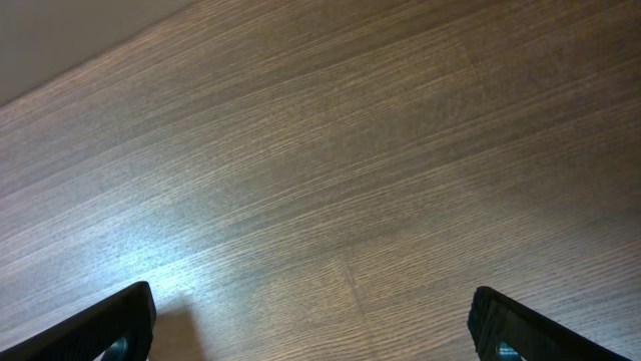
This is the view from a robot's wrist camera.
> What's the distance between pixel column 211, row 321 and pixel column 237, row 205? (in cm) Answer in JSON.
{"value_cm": 11.2}
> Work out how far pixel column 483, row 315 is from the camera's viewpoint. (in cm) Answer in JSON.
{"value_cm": 8.8}
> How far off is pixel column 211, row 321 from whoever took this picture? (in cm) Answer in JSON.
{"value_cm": 30.4}
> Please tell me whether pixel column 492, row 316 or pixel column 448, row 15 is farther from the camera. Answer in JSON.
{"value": "pixel column 448, row 15"}
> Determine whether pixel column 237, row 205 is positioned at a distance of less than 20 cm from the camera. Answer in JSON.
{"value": false}
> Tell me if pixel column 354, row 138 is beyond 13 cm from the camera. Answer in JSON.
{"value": true}
